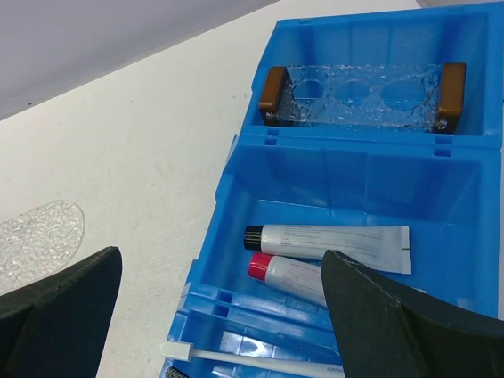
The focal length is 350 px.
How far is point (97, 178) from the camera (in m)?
0.52
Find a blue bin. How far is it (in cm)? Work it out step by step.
Pixel: (434, 183)
Opposite edges: (221, 179), (498, 185)
Span in the image = √((498 - 221)² + (185 - 179)²) = 277 px
True span ≈ 24.1 cm
Distance from the camera = focal length · true span / span in the image = 350 · 24.1 / 277 = 30.5 cm
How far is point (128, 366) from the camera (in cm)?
38.3
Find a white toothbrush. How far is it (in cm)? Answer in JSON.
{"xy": [180, 351], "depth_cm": 29.8}
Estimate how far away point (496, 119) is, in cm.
25.7
